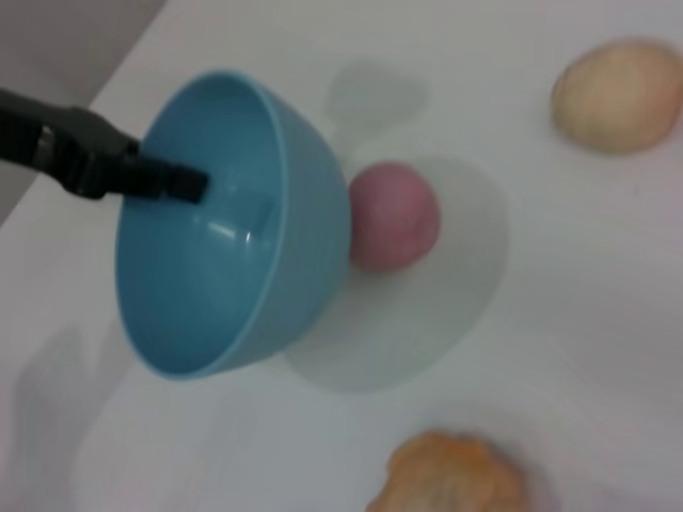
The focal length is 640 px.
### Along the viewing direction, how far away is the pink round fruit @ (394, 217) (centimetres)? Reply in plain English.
The pink round fruit @ (394, 217) has a depth from the camera of 34.1 centimetres.

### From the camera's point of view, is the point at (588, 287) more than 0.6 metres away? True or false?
false

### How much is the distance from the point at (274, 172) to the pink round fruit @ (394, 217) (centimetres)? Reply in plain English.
The actual distance between the point at (274, 172) and the pink round fruit @ (394, 217) is close to 7.9 centimetres.

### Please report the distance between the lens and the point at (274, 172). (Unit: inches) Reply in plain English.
The depth of the point at (274, 172) is 14.7 inches.

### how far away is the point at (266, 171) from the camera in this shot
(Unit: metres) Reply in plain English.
The point at (266, 171) lies at roughly 0.376 metres from the camera.

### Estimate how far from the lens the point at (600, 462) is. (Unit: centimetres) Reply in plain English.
Seen from the camera, the point at (600, 462) lies at a depth of 26.5 centimetres.

